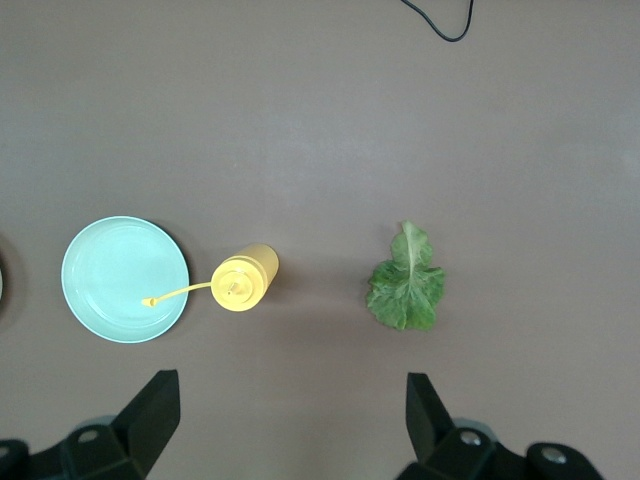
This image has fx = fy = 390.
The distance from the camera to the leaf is 591 mm.
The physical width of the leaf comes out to 109 mm.
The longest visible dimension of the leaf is 161 mm.
